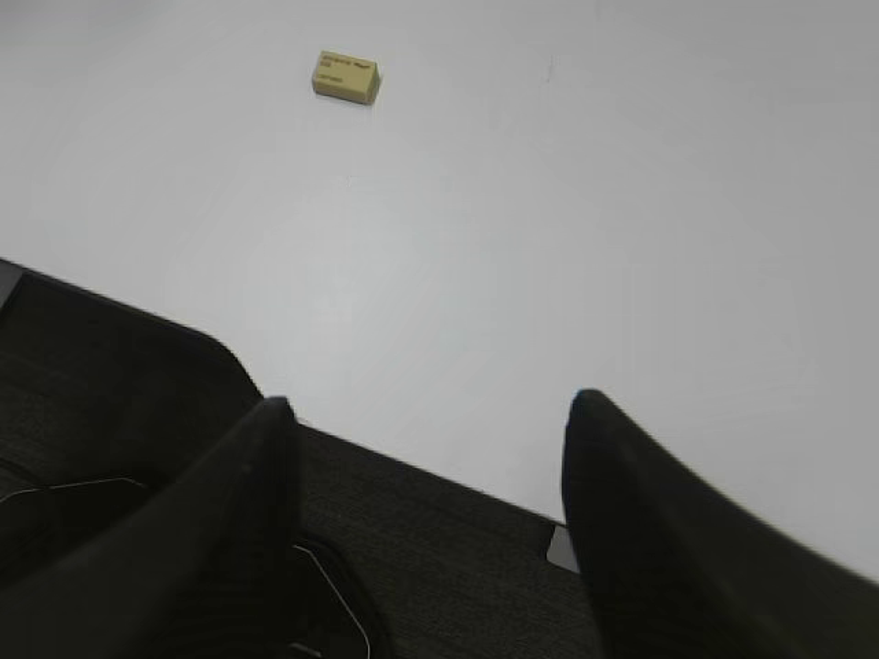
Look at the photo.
- Roughly how long would you say the eraser near (344, 76) is, in m?
- 0.034 m
- need width of the eraser near (344, 76)
(in m)
- 0.022 m
